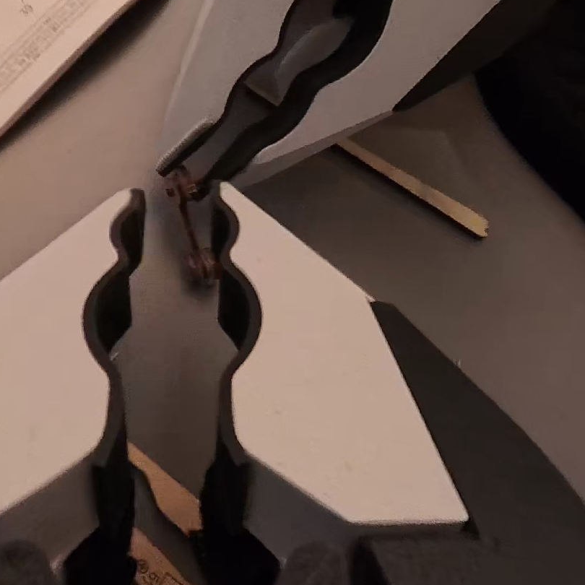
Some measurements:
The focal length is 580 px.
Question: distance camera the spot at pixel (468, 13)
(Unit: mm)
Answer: The depth is 169 millimetres.

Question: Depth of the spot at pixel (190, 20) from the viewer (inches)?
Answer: 8.4 inches from the camera.

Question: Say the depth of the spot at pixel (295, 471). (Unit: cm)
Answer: About 7.2 centimetres.

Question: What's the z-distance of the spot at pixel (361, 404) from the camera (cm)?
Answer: Approximately 8.2 centimetres.

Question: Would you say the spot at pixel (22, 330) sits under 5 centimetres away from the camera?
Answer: No.

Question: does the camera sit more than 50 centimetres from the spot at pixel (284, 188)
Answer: No.

